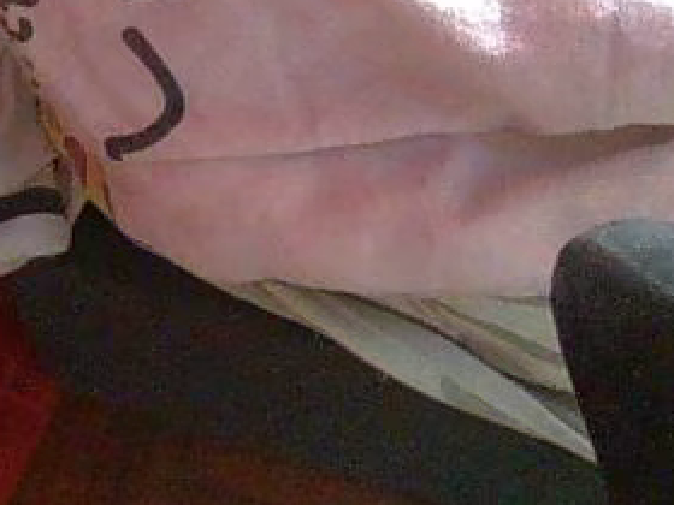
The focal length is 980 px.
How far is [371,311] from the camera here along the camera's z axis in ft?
1.058

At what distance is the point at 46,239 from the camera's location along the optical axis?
12.66 inches

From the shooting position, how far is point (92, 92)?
22.0 centimetres

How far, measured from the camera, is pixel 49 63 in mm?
221

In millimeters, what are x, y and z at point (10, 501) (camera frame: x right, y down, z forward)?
(-186, 142, 536)

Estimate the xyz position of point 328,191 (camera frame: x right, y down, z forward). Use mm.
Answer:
(-3, -14, 214)

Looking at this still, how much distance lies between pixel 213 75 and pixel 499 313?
126mm

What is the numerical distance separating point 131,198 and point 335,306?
0.341ft

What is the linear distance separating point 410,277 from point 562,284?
0.115m

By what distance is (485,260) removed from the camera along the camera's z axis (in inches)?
8.38

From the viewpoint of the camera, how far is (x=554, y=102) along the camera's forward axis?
0.604 ft

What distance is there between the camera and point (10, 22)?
219mm

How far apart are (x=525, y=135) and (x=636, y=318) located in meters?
0.115

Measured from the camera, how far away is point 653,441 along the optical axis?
8.9cm

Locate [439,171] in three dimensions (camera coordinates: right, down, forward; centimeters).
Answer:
(2.0, -1.7, 20.6)

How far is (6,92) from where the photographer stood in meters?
0.284
